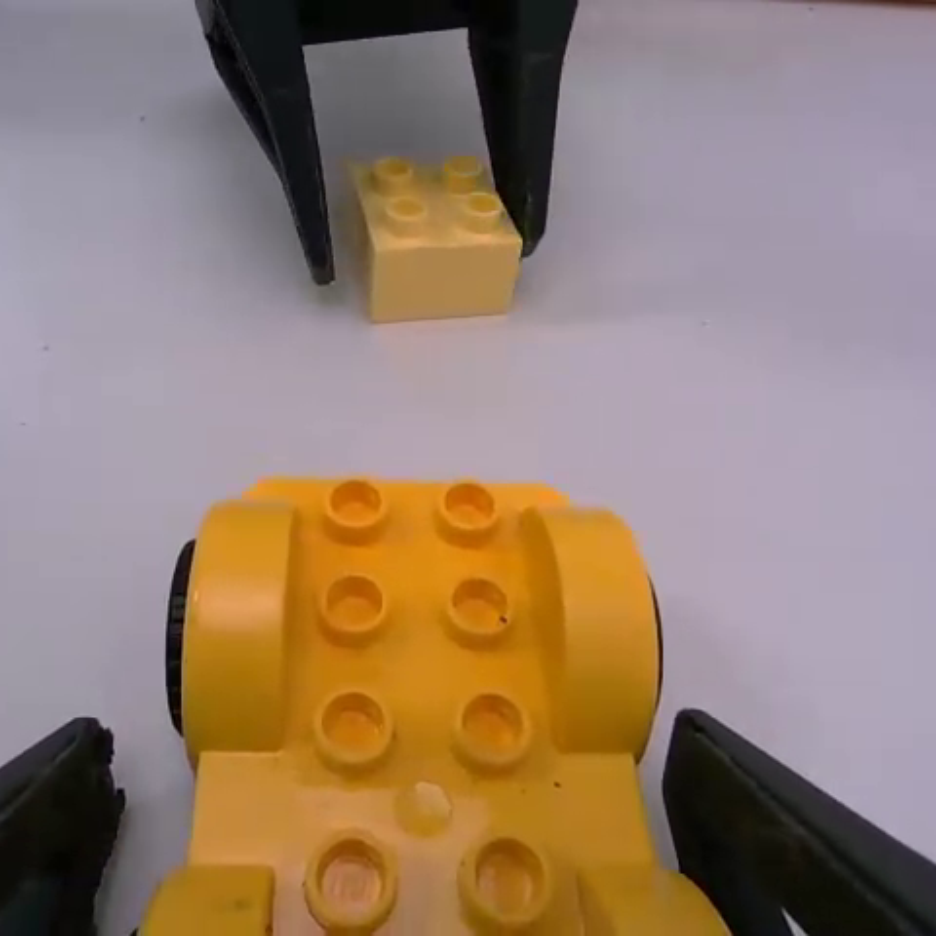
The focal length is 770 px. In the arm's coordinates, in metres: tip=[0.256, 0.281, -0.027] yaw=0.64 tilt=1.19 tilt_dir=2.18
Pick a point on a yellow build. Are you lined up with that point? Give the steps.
Yellow build: pixel (424, 662)
Where the gripper would land if lowered straight down: (390, 757)
Error right in the image: about 0.003 m
Error up in the image: about 0.006 m
Image right, in the arm's axes = (cos(yaw), sin(yaw)) = (cos(0.64), sin(0.64)) = (0.802, 0.597)
Image up, in the arm's axes = (-sin(yaw), cos(yaw)) = (-0.597, 0.802)
Move = error right * image right + error up * image up = 0.003 * (0.802, 0.597) + 0.006 * (-0.597, 0.802) = (-0.001, 0.007) m
Goal = tip + move = (0.256, 0.281) + (-0.001, 0.007) = (0.255, 0.288) m
Distance to move = sqrt((-0.001)^2 + 0.007^2) = 0.007 m
Lined up (within 0.02 m)? 0.007 < 0.02, so yes
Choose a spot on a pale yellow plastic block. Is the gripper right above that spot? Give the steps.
Pale yellow plastic block: pixel (441, 234)
Where the gripper would land if lowered straight down: (390, 757)
Error right in the image: about 0.011 m
Error up in the image: about 0.109 m
Image right, in the arm's axes = (cos(yaw), sin(yaw)) = (cos(0.64), sin(0.64)) = (0.802, 0.597)
Image up, in the arm's axes = (-sin(yaw), cos(yaw)) = (-0.597, 0.802)
Move = error right * image right + error up * image up = 0.011 * (0.802, 0.597) + 0.109 * (-0.597, 0.802) = (-0.056, 0.094) m
Goal = tip + move = (0.256, 0.281) + (-0.056, 0.094) = (0.200, 0.375) m
Distance to move = sqrt((-0.056)^2 + 0.094^2) = 0.109 m
Lined up (within 0.02 m)? 0.109 >= 0.02, so no
